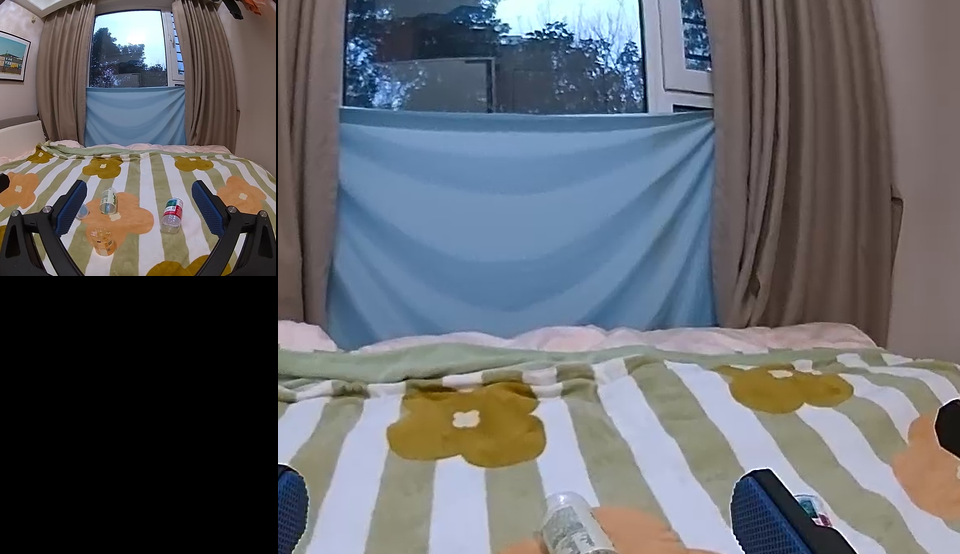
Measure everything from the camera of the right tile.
how far away is the spot at pixel column 363, row 329 from the camera in this shot
[cm]

Maybe 121 cm.

Estimate the true distance between the spot at pixel column 363, row 329 and the spot at pixel column 935, row 228. [cm]

My estimate is 158 cm.

what is distance of the spot at pixel column 906, row 225 to the camera
[cm]

130 cm from the camera.

please estimate depth for the spot at pixel column 587, row 339
[cm]

It's 109 cm away.

Looking at this photo, what's the depth of the spot at pixel column 397, row 275, in cm?

I'd estimate 123 cm.

